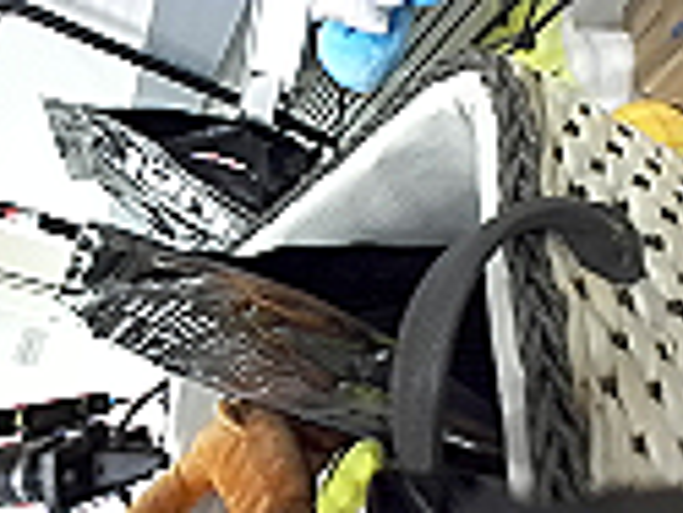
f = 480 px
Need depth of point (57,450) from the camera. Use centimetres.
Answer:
40.2
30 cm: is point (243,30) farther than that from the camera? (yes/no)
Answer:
Yes.
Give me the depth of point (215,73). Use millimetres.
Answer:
805
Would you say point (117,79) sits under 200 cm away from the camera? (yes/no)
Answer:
Yes.
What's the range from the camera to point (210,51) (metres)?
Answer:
0.765
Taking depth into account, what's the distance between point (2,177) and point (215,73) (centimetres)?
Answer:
77.7
